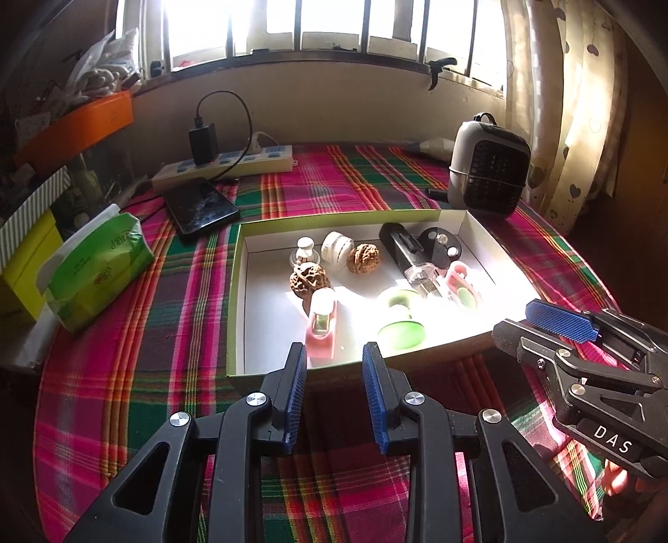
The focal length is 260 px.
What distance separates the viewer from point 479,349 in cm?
16.7

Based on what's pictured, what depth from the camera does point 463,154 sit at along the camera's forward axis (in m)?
0.262

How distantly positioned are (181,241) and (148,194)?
22.1cm

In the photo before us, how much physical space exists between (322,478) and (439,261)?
205 millimetres

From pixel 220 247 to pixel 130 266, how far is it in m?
0.101

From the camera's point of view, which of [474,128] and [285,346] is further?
[474,128]

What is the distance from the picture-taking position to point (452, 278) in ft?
0.699

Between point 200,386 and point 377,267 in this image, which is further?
point 377,267

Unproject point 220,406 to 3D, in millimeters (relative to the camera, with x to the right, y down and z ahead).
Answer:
(-74, 80, 143)

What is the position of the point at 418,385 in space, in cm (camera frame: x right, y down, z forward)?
(5.7, 6.9, 15.9)

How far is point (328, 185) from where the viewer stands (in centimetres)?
35.1

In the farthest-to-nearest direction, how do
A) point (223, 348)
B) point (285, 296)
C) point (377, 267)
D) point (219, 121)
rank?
point (219, 121)
point (377, 267)
point (285, 296)
point (223, 348)

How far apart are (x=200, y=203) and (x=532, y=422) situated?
42.6 centimetres

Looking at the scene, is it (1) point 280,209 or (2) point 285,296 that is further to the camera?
(1) point 280,209

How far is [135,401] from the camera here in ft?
0.437

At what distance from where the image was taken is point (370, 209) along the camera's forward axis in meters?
0.309

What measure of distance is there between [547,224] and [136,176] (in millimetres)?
859

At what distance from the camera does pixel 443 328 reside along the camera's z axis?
19.0 centimetres

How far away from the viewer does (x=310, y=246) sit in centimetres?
20.6

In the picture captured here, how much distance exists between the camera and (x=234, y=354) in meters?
0.143

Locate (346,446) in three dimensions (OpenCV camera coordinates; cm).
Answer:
(0.8, 9.7, 13.1)

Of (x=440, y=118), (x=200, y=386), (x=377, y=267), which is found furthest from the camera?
(x=440, y=118)

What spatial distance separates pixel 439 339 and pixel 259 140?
1.439 feet
